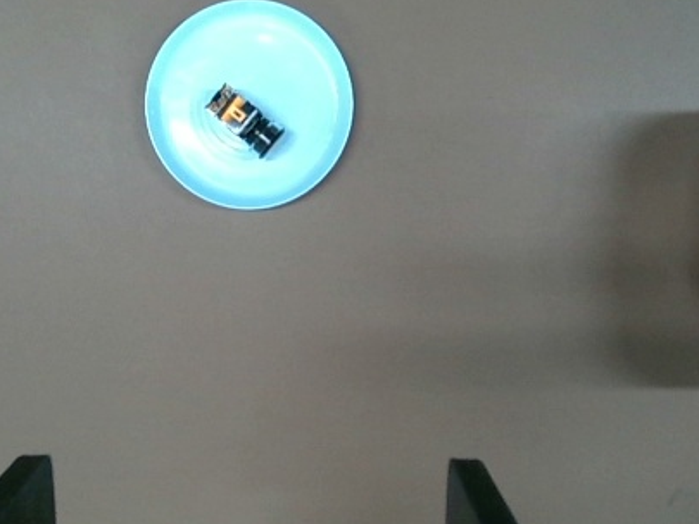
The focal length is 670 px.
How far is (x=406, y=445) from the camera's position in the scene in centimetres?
65.0

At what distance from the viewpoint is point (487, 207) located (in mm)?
631

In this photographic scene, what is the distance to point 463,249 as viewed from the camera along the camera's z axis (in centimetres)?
63.4

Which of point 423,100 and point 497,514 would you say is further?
point 423,100

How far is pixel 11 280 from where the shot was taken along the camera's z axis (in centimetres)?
60.7

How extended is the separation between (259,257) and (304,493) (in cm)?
23.3

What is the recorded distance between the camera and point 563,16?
0.617 meters

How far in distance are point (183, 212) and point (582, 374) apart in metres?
0.405

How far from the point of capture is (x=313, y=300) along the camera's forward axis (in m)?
0.629

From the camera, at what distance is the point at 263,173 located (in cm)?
60.9

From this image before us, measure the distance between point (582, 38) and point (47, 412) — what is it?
611 mm

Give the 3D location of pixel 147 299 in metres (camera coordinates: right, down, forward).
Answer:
(-0.190, 0.035, 0.618)

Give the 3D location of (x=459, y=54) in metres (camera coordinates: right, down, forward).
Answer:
(0.100, -0.190, 0.614)

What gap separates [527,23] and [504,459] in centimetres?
40.9

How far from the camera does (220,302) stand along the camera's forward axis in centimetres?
62.3

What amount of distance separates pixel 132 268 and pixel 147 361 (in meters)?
0.090

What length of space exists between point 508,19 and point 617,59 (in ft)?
0.348

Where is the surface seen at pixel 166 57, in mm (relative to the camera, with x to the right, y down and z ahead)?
(-165, -184, 585)

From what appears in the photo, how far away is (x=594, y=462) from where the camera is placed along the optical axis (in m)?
0.665

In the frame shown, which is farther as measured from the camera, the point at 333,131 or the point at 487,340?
the point at 487,340

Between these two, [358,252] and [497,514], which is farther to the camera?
[358,252]
